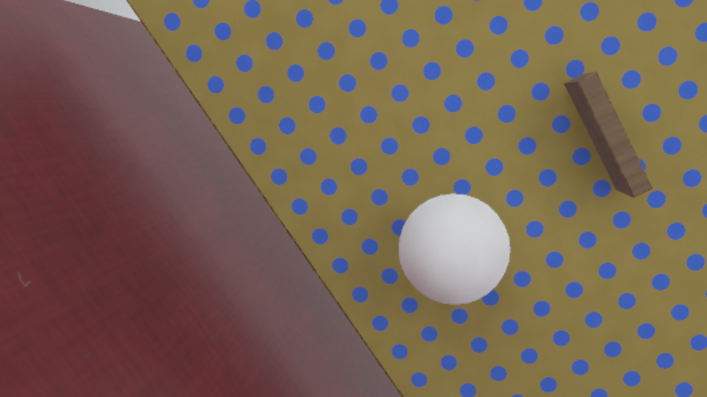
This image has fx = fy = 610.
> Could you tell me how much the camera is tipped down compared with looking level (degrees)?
about 78°
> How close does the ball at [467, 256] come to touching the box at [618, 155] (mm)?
about 72 millimeters
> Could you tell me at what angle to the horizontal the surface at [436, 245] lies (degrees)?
about 25°
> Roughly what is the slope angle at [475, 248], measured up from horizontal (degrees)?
about 24°
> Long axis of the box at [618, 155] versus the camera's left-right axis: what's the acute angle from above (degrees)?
about 61°
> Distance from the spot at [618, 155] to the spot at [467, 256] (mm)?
about 105 millimeters
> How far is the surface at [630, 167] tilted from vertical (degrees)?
about 90°
